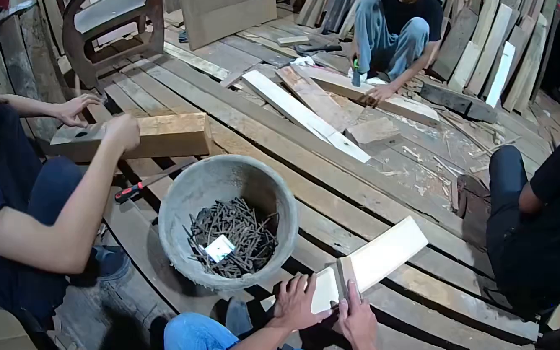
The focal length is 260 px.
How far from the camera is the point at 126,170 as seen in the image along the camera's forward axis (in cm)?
85.6

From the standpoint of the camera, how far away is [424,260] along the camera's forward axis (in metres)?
0.636

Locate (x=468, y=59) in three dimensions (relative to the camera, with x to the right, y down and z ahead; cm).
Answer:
(120.1, -71.6, 119.8)

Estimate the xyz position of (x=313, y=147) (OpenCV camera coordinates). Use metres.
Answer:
(0.113, -0.092, 0.865)

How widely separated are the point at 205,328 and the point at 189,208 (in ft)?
0.965

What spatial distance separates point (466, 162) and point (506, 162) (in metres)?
0.322

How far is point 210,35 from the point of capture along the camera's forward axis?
1.356 meters

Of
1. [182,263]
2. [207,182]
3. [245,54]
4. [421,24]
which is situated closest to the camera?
[182,263]

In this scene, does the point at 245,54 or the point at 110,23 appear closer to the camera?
the point at 110,23

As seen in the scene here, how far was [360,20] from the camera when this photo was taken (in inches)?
40.23

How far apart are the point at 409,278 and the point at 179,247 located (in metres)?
0.590

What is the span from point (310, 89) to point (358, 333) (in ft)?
3.228

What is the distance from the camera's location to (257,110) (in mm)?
947

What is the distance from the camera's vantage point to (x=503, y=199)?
60.8 centimetres

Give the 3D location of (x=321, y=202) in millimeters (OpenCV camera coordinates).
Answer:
(120, 82, 740)

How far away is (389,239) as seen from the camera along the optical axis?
0.673 meters

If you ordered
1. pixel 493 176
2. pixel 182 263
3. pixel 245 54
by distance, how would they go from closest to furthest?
pixel 182 263
pixel 493 176
pixel 245 54

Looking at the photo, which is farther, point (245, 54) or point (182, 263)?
point (245, 54)

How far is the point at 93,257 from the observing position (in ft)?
2.044

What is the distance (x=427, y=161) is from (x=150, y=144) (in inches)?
42.43

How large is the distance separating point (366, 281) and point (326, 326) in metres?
0.180

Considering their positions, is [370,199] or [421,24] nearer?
[370,199]

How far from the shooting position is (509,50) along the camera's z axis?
1031mm
